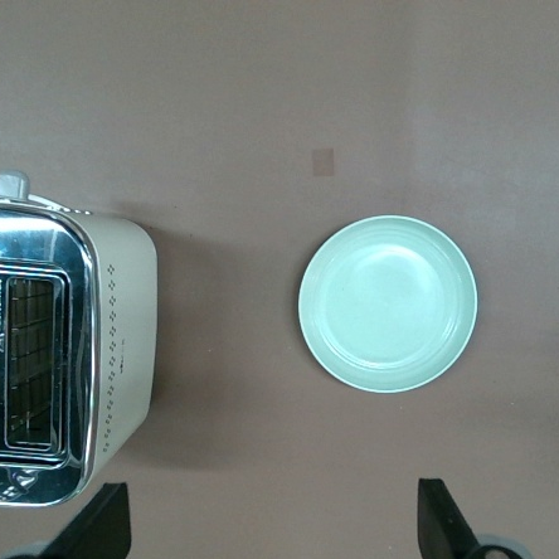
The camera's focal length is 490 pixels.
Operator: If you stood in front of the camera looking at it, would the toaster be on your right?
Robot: Yes.
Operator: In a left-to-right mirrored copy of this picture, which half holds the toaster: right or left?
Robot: Right.
